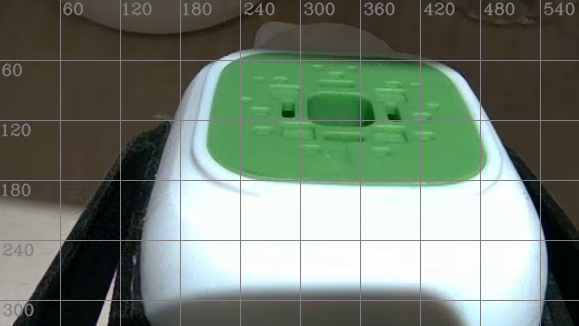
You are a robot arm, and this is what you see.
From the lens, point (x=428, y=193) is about 0.074 m away.
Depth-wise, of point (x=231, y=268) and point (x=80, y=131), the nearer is point (x=231, y=268).
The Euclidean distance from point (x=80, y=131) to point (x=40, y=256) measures 0.038 m.
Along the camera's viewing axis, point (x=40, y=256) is 0.163 m out.
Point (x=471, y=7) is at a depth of 0.214 m.
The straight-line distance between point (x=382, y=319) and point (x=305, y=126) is 0.026 m.
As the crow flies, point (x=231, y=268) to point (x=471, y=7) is 0.170 m.
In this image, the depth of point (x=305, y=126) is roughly 0.082 m.
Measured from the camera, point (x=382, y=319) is 0.070 m away.
